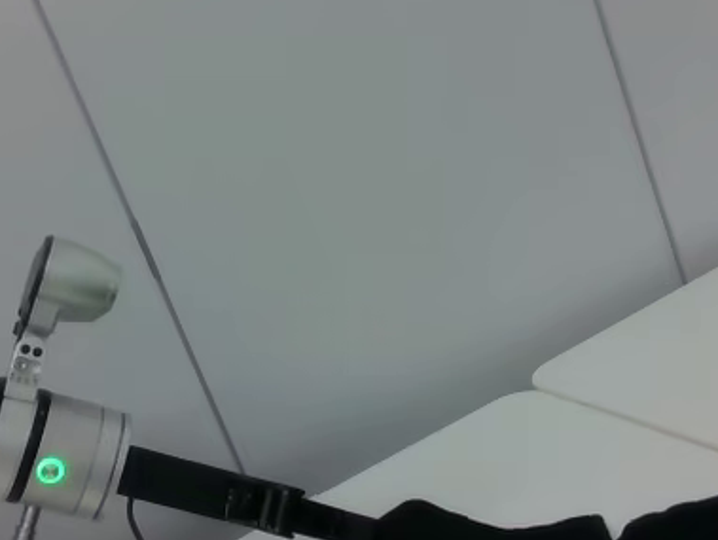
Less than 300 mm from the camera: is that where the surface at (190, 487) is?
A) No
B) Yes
A)
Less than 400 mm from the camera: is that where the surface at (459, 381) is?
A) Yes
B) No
B)
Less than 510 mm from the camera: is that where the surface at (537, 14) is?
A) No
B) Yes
A)
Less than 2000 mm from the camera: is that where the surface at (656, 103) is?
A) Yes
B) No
A)
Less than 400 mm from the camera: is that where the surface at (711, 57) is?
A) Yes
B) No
B)
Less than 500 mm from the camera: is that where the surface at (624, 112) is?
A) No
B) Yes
A)
